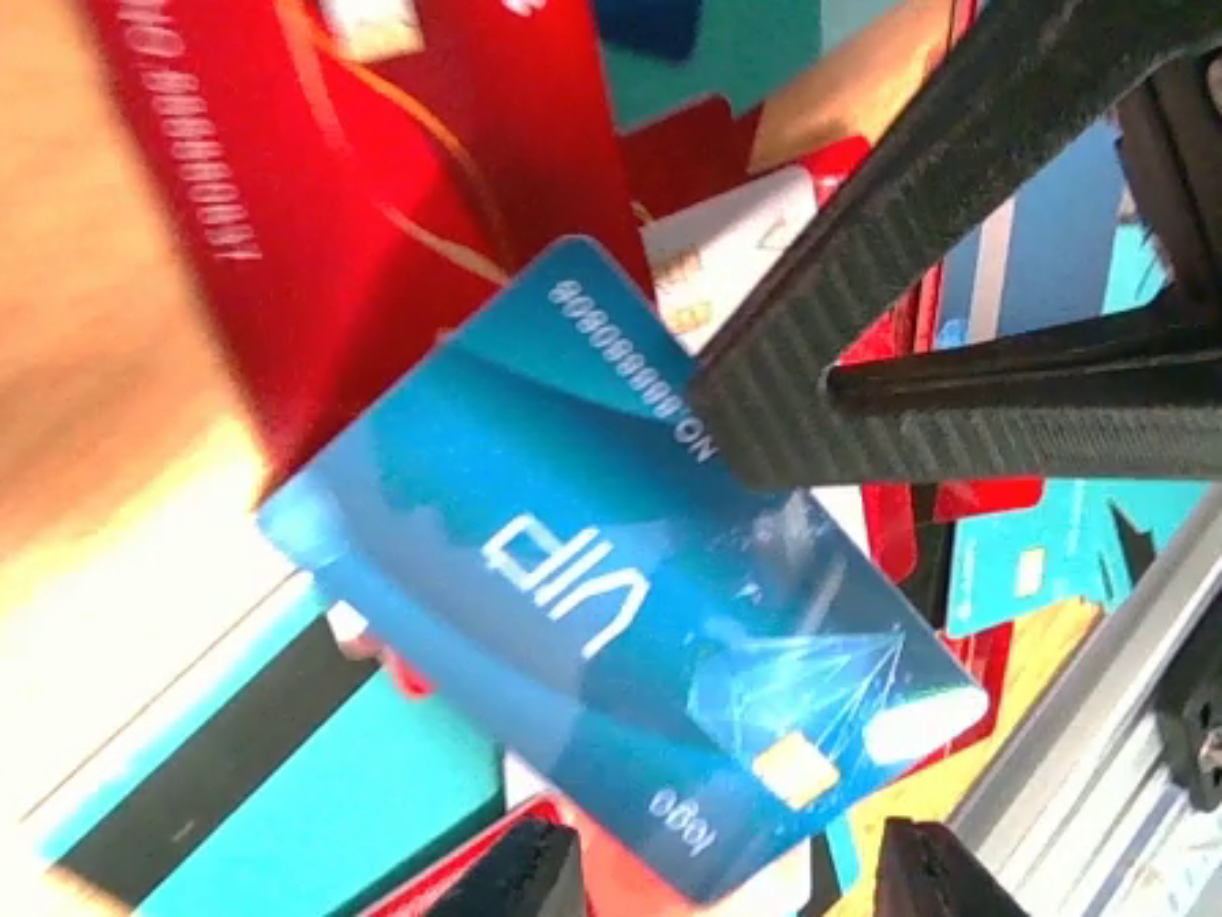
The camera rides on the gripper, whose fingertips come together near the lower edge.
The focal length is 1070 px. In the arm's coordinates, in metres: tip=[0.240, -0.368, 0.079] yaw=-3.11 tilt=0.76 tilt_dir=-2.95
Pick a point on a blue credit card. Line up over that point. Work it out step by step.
Blue credit card: pixel (666, 631)
Spot straight below the gripper: (432, 659)
Gap right in the picture ≈ 0.025 m
Gap up in the picture ≈ 0.001 m
Picture right, in the arm's axes = (cos(yaw), sin(yaw)) = (cos(-3.11), sin(-3.11)) = (-1.000, -0.032)
Picture up, in the arm's axes = (-sin(yaw), cos(yaw)) = (0.032, -1.000)
Move = gap right * picture right + gap up * picture up = 0.025 * (-1.000, -0.032) + 0.001 * (0.032, -1.000) = (-0.025, -0.002) m
Target = tip + move = (0.240, -0.368) + (-0.025, -0.002) = (0.215, -0.370) m
Length of the move = sqrt((-0.025)^2 + (-0.002)^2) = 0.025 m
Lined up before moving (within 0.02 m)? 0.025 >= 0.02, so no
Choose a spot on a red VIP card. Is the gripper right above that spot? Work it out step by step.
Red VIP card: pixel (358, 77)
Spot straight below the gripper: (432, 659)
Gap right in the picture ≈ 0.001 m
Gap up in the picture ≈ 0.068 m
Picture right, in the arm's axes = (cos(yaw), sin(yaw)) = (cos(-3.11), sin(-3.11)) = (-1.000, -0.032)
Picture up, in the arm's axes = (-sin(yaw), cos(yaw)) = (0.032, -1.000)
Move = gap right * picture right + gap up * picture up = 0.001 * (-1.000, -0.032) + 0.068 * (0.032, -1.000) = (0.001, -0.068) m
Target = tip + move = (0.240, -0.368) + (0.001, -0.068) = (0.241, -0.436) m
Length of the move = sqrt(0.001^2 + (-0.068)^2) = 0.068 m
Lined up (within 0.02 m)? 0.068 >= 0.02, so no
